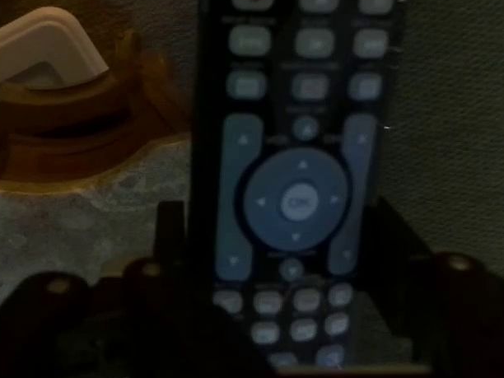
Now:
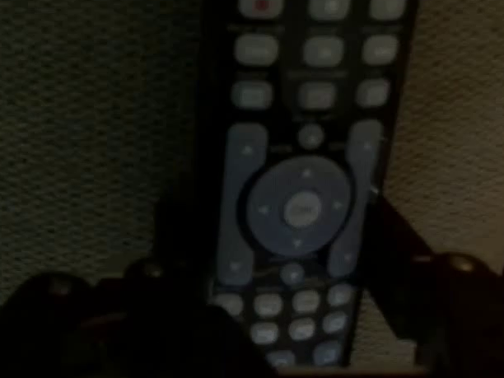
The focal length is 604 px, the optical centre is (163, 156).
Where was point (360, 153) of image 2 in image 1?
moved
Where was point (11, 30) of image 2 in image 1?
[446, 54]
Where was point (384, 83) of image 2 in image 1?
moved
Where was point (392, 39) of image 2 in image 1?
moved
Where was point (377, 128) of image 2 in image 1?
moved
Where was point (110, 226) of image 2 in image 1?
out of view
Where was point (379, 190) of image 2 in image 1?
on the gripper
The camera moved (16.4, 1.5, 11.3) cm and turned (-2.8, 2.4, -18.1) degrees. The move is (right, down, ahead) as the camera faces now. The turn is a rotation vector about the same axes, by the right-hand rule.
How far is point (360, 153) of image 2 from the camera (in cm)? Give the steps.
Same point in image 1: it moved, so can't triangulate
Estimated depth ≈ 14.4 cm
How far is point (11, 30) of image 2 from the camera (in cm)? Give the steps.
Same point in image 1: (446, 54)
Lens distortion: small
Corrected for the turn = (446, 54) rotated by (2.8, -2.4, 18.1) degrees = (439, 114)
Disparity in x = 439 − 11 = 428 px
Pixels from centre = 439 − 163 = 276 px
Depth = (focal length × move right − pixels from centre × move ahead) ÷ disparity = (604 × 16.4 − 276 × 11.3) ÷ 428 = (9905.6 − 3118.8) ÷ 428 = 6786.8 ÷ 428 = 15.9 cm
